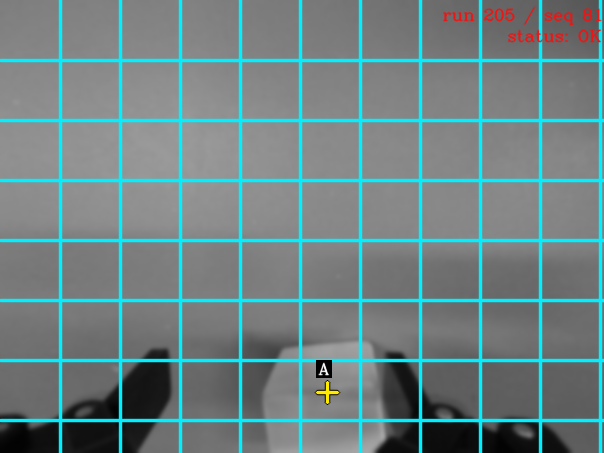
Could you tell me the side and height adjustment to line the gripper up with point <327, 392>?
0.020 m to the right, 0.004 m down
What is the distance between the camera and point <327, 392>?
roughly 0.146 m
